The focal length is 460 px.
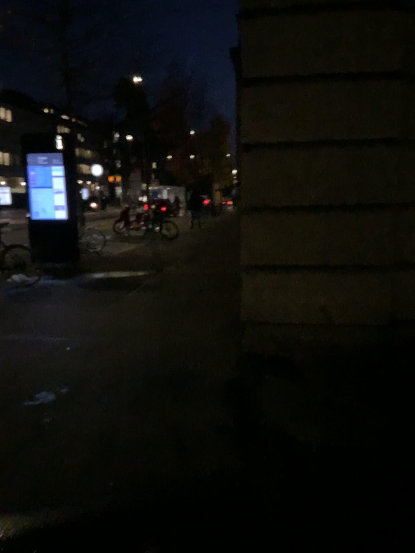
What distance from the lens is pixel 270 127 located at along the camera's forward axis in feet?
12.4

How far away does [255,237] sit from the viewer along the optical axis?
12.8ft

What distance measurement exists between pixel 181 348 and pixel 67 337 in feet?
3.89

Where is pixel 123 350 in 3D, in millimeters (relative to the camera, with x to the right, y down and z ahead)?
(-762, 727, 4234)

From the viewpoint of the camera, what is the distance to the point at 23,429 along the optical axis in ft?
9.05

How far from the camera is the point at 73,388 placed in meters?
3.37

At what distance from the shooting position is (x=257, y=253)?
12.9ft

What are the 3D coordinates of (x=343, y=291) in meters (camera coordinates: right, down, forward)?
(1.16, 0.18, 3.93)

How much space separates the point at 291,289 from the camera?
3.98 metres

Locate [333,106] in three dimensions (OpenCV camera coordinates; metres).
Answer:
(1.00, -1.30, 3.67)

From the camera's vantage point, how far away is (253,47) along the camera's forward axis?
3672 millimetres

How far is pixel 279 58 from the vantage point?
3662 millimetres

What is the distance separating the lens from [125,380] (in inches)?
139

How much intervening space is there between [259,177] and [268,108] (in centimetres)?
55
